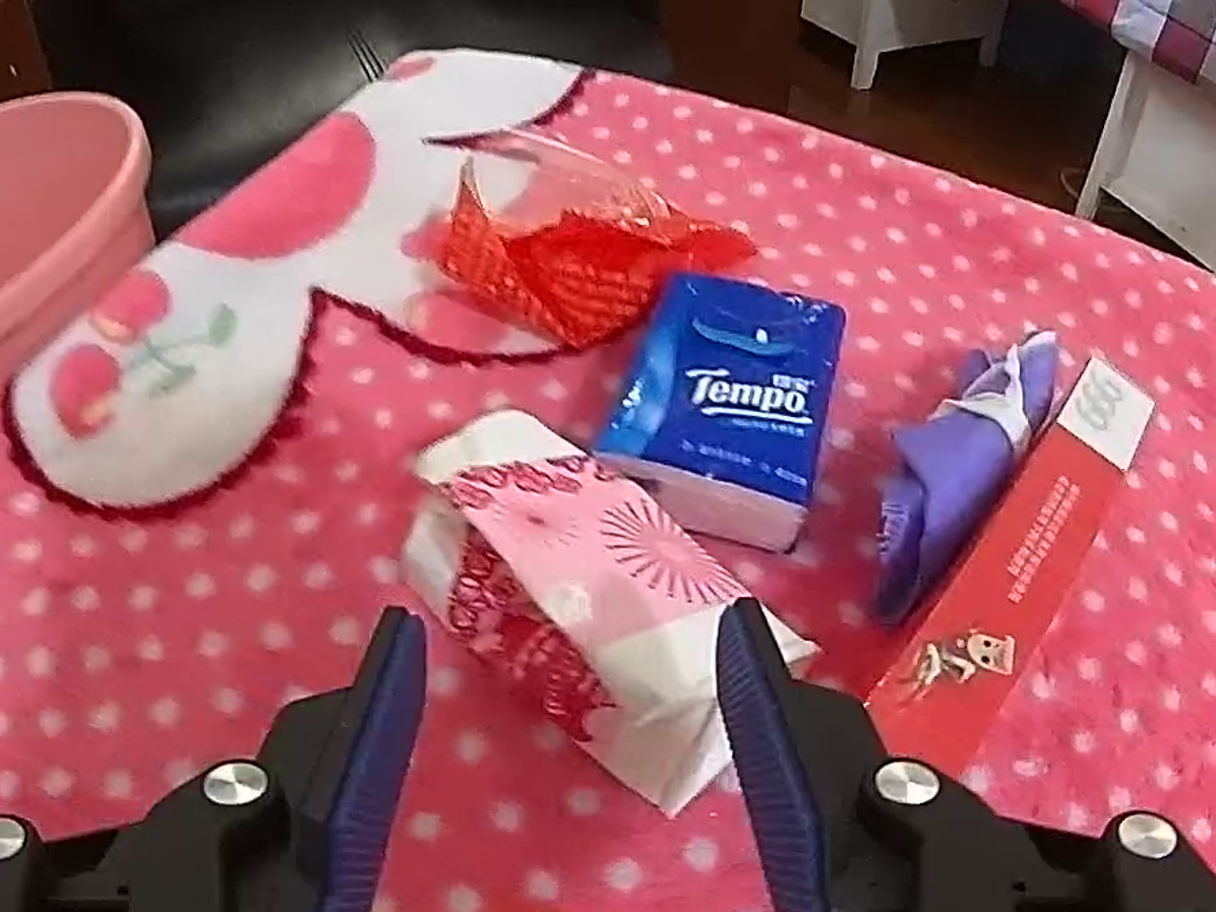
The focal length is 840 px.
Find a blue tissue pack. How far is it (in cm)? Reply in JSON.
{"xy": [724, 404], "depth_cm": 20.4}
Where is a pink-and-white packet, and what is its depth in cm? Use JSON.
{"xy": [581, 601], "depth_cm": 15.4}
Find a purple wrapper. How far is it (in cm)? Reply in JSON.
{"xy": [963, 451], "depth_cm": 18.6}
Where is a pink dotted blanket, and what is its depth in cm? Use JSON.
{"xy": [22, 642], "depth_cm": 18.3}
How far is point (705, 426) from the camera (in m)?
0.20
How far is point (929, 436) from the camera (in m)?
0.20
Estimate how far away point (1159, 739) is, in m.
0.16
